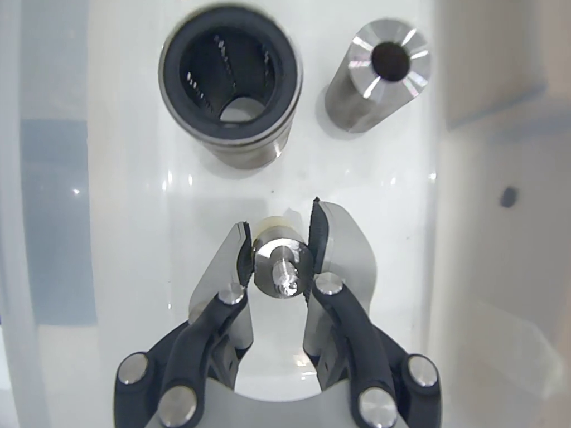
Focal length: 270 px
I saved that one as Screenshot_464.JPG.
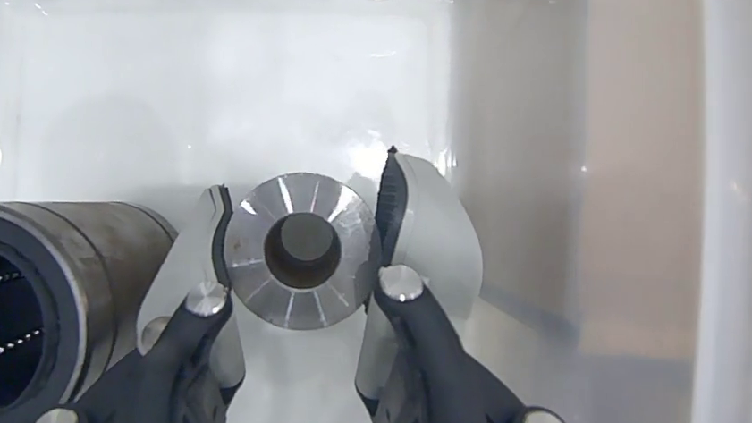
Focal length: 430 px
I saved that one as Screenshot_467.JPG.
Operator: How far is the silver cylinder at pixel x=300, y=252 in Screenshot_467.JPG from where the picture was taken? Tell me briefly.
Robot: 10.7 cm or so.
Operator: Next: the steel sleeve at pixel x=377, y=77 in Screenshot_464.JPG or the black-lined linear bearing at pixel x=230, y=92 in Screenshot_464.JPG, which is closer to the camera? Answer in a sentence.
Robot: The steel sleeve is closer.
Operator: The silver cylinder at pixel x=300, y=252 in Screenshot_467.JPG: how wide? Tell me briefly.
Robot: About 3.8 cm, judging by the image.
